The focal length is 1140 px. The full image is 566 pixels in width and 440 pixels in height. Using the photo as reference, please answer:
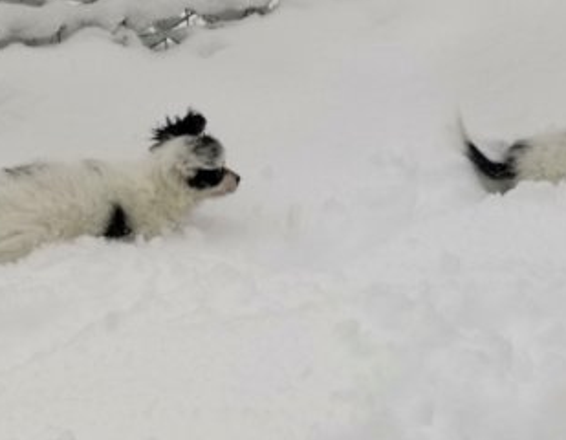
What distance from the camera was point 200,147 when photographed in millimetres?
4432

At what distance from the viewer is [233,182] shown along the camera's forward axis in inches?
178

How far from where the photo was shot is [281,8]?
568 cm

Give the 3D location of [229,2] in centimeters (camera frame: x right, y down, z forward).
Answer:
(-26, -107, 557)

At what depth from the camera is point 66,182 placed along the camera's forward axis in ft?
13.9

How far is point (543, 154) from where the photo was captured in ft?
15.5

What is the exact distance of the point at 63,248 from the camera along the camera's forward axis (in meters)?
4.10

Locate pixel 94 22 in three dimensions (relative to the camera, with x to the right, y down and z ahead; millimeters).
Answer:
(-906, -946, 5431)

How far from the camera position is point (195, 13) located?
5583mm

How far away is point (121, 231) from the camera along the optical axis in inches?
169

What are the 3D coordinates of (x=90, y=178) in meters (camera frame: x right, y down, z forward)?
(-0.73, -0.16, 4.29)

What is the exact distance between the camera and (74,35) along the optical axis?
5391 millimetres
